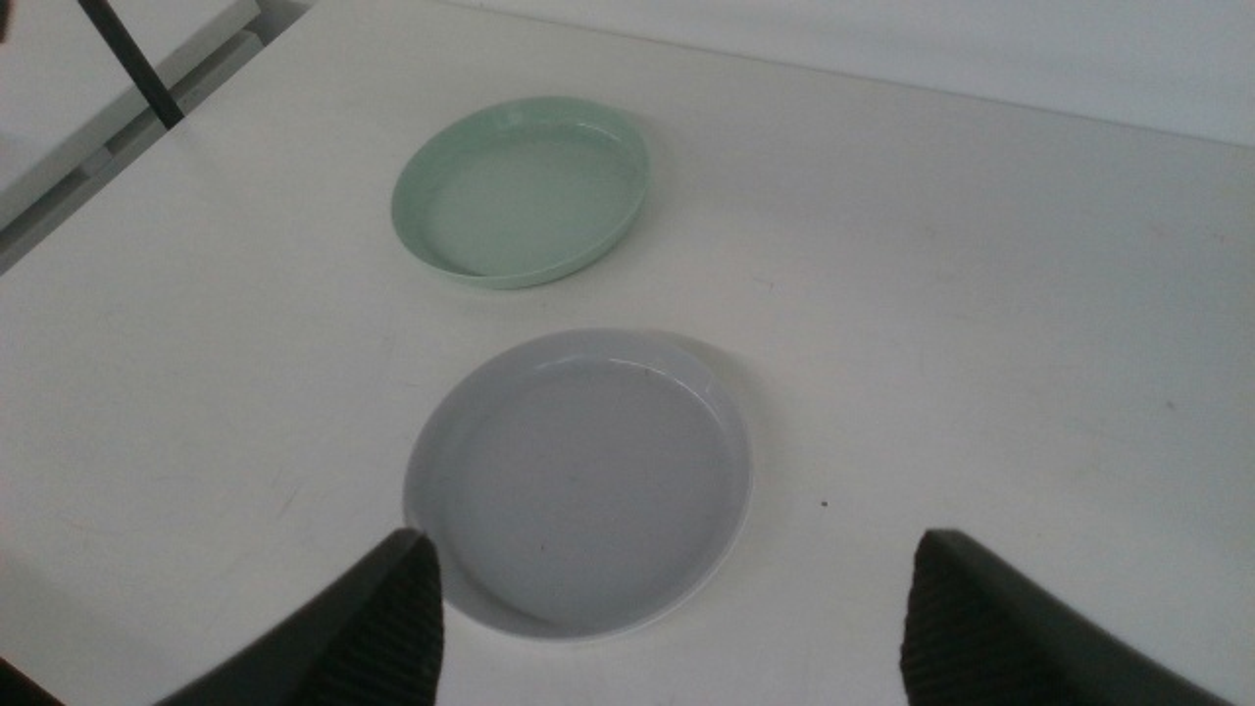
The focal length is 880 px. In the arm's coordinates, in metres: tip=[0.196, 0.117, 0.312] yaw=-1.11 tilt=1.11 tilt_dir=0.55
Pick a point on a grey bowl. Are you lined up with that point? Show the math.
Grey bowl: pixel (585, 477)
Spot straight below the gripper: below the image
Offset right in the image ≈ -0.079 m
Offset up in the image ≈ 0.219 m
Image right, in the arm's axes = (cos(yaw), sin(yaw)) = (cos(-1.11), sin(-1.11)) = (0.445, -0.896)
Image up, in the arm's axes = (-sin(yaw), cos(yaw)) = (0.896, 0.445)
Move = offset right * image right + offset up * image up = -0.079 * (0.445, -0.896) + 0.219 * (0.896, 0.445) = (0.161, 0.168) m
Goal = tip + move = (0.196, 0.117) + (0.161, 0.168) = (0.357, 0.285) m
Distance to move = sqrt(0.161^2 + 0.168^2) = 0.233 m
Lined up (within 0.02 m)? 0.233 >= 0.02, so no
